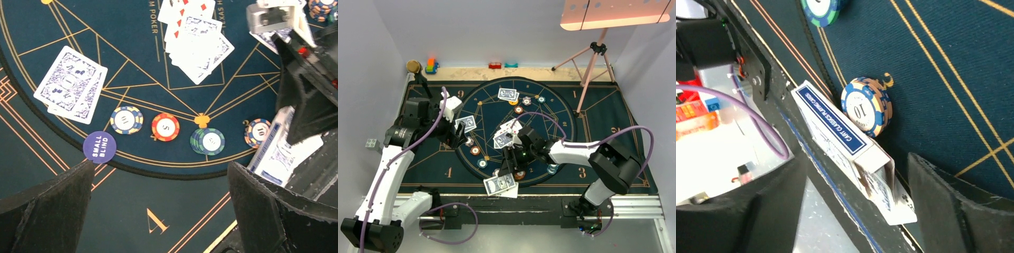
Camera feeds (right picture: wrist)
Is the box at 842,131 or the surface at 930,241 the nearer one?
a) the box at 842,131
b) the surface at 930,241
b)

From the camera's point of view, is the surface at 759,63 or the surface at 866,139 farther away?
a) the surface at 866,139
b) the surface at 759,63
b)

In this picture, how far from the camera is the surface at 1008,84?
a) 6.5 in
b) 3.7 in
b)

From the camera, how far is the surface at 959,189?
a) 1.9 in
b) 3.3 in
c) 5.9 in
b)

Estimate depth: the surface at 715,116.
a) 28.5 in
b) 55.7 in
a)

